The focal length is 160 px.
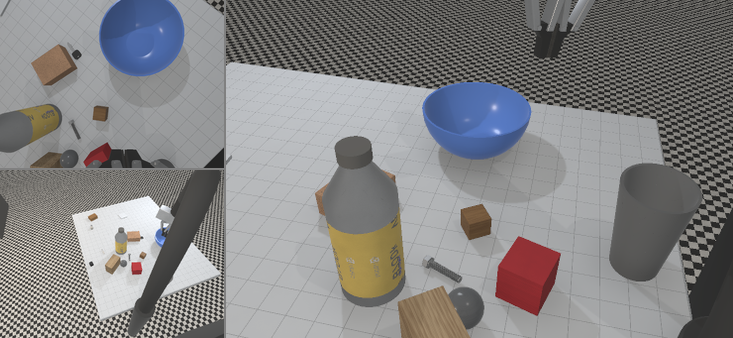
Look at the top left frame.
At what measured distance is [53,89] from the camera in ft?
1.258

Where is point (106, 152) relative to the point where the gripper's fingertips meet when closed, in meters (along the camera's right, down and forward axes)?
(-0.022, 0.077, 0.182)

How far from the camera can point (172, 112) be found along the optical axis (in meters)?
0.335

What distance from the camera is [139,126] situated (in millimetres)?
347

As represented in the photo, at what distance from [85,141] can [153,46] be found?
0.269 metres

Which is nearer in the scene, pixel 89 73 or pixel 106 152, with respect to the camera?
pixel 106 152

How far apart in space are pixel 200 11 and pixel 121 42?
17.8 centimetres

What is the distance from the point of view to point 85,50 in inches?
14.54

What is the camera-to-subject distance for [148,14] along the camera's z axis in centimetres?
32.3

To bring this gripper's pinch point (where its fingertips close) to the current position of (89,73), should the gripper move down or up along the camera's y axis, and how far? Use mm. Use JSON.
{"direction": "up", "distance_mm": 90}

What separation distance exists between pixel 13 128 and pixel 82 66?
0.606ft

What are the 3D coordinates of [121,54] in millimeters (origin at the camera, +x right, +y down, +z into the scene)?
(22, -64, 343)

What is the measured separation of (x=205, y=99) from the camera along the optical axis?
12.73 inches

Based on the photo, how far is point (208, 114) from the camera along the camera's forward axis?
322 millimetres

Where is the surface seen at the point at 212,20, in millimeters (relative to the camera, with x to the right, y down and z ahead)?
(212, -134, 321)

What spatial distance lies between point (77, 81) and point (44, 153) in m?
0.194

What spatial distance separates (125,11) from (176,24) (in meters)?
0.105

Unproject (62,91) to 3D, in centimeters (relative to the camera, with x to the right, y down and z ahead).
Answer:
(-11.8, 1.8, 37.9)

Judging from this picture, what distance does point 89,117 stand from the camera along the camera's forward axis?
368 mm

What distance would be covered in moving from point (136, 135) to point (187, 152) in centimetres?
11.4

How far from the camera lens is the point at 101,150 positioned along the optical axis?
12.78 inches
